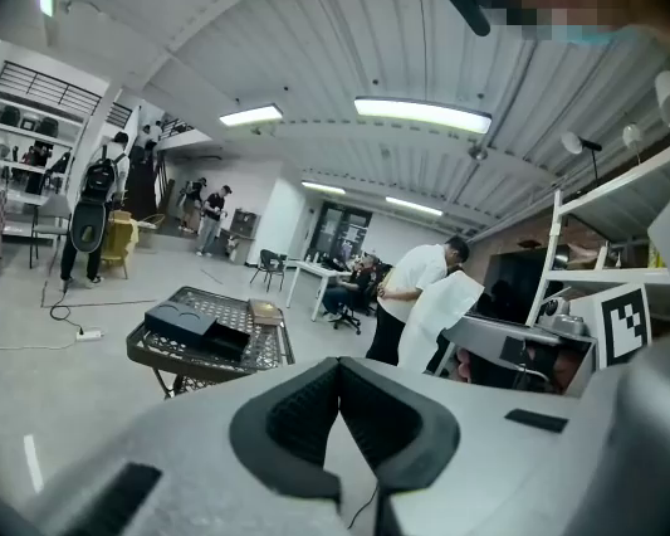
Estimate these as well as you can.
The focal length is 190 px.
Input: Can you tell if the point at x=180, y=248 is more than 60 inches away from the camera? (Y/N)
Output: Y
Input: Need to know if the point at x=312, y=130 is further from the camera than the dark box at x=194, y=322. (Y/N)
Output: Y
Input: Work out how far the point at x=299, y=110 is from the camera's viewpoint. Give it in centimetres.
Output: 228.9
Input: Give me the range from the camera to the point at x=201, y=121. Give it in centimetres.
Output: 287.0
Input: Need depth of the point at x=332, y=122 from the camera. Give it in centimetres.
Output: 243.3
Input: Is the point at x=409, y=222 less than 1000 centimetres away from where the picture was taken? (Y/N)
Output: Y
